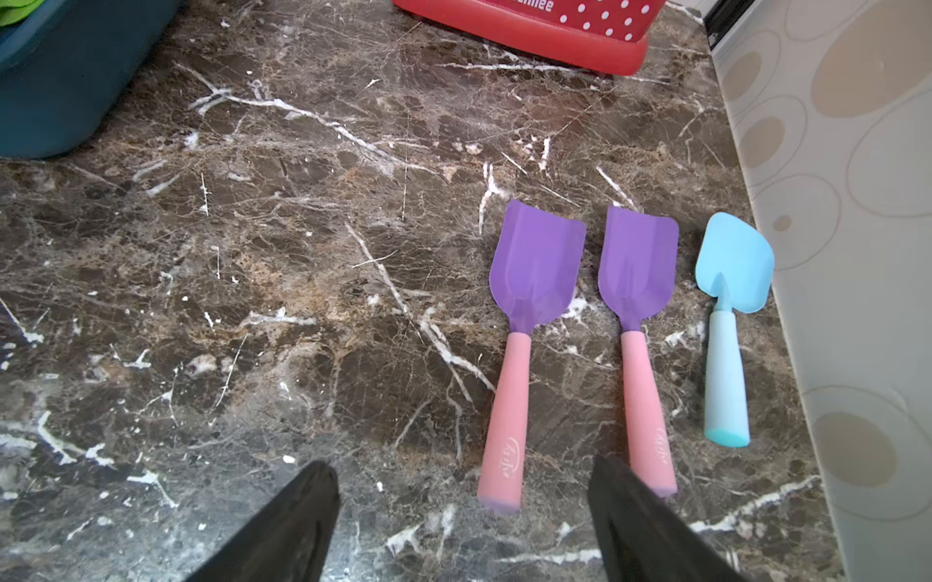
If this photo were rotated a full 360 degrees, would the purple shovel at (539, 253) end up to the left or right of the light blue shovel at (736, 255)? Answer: left
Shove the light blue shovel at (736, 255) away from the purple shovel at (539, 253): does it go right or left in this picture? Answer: right
